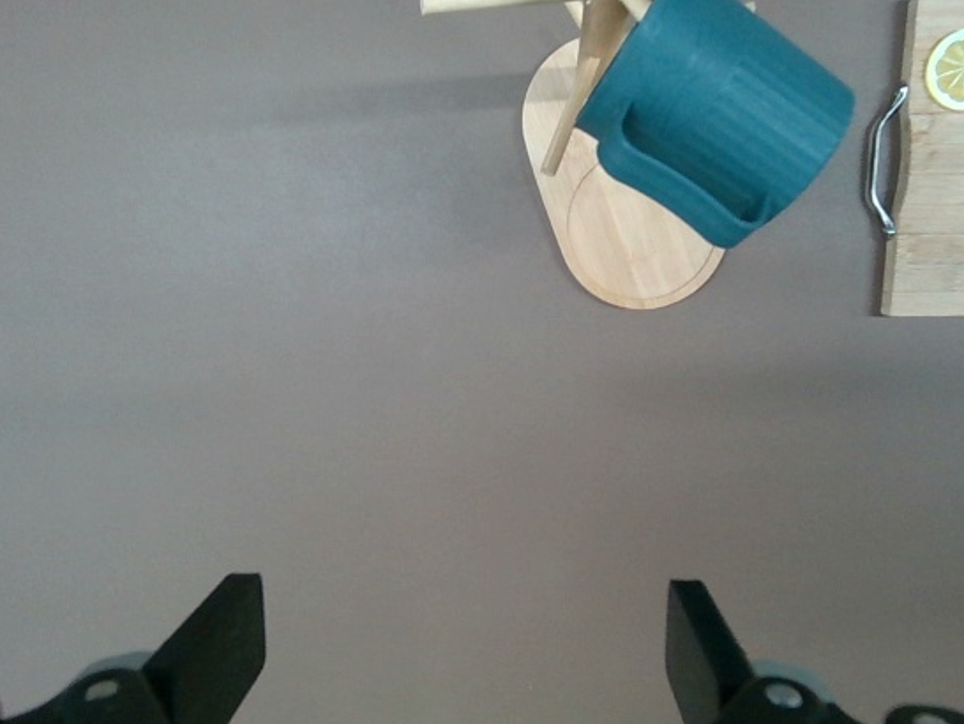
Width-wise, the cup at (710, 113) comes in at nine centimetres.
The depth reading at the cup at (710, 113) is twenty-six centimetres.
